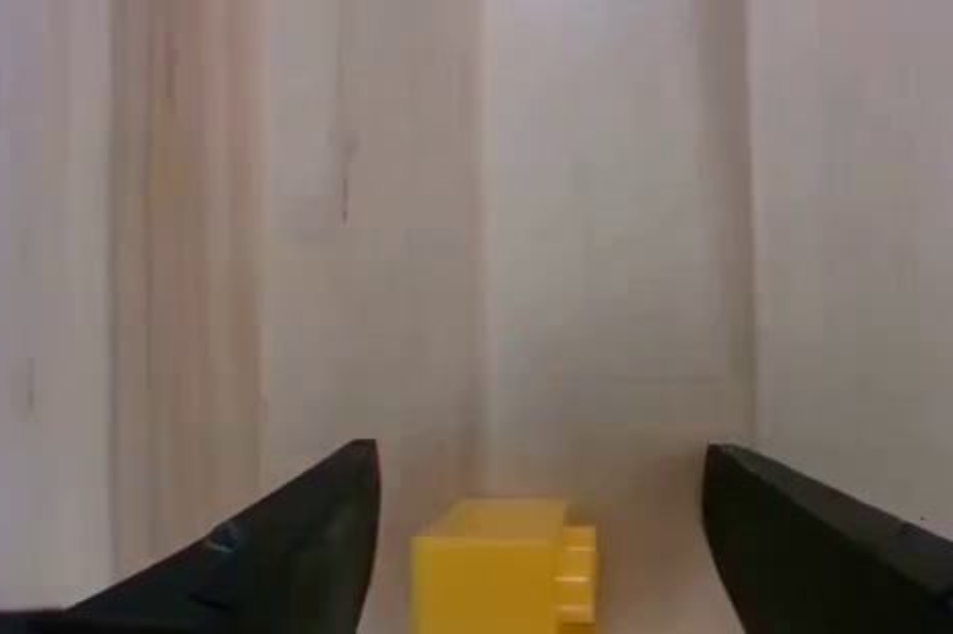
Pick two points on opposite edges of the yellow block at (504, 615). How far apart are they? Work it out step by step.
Real size ≈ 2.1 cm
Edge pixels: (415, 615), (594, 615)
Apparent size = 594 − 415 = 179 px
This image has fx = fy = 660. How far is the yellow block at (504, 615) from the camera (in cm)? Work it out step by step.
Depth = focal length × real size ÷ apparent size = 660 × 2.1 ÷ 179 = 7.7 cm
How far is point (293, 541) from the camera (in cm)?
7.0
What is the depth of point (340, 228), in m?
0.115
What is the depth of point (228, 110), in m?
0.120
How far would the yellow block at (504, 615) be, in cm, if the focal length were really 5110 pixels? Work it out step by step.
Depth = focal length × real size ÷ apparent size = 5110 × 2.1 ÷ 179 = 59.9 cm
